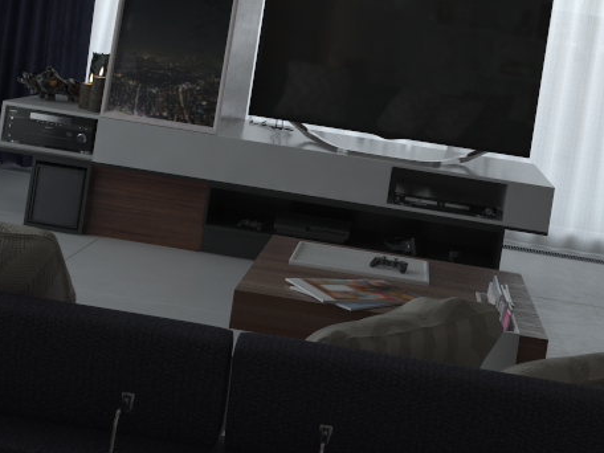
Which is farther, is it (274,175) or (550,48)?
(550,48)

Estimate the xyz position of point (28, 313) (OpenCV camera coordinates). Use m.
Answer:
(-0.37, 0.11, 1.66)

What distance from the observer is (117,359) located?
166 centimetres

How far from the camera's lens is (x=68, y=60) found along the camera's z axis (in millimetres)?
6421

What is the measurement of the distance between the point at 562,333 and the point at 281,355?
3089 mm

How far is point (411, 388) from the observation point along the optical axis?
1619 millimetres

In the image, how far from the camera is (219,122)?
4.90 metres

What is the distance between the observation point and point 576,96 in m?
6.20

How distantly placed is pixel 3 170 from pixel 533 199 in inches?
117

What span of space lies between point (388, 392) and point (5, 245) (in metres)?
0.57

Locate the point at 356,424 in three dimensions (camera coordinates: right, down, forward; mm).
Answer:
(76, 264, 1651)

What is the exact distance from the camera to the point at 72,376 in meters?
1.68

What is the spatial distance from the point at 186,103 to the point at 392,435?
134 inches

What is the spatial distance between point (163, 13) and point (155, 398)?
3.42 m

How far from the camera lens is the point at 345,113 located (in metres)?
5.04

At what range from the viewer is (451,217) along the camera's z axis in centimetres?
486

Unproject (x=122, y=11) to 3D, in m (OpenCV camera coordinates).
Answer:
(-0.76, -0.90, 4.90)

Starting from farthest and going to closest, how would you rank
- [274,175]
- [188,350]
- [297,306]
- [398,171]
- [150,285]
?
[398,171]
[274,175]
[150,285]
[297,306]
[188,350]

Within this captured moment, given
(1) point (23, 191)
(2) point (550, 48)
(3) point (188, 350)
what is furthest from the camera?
(2) point (550, 48)

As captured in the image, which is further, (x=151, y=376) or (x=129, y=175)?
(x=129, y=175)

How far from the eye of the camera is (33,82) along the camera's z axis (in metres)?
5.21

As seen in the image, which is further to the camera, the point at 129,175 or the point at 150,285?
the point at 129,175

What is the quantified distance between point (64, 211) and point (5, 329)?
11.2ft
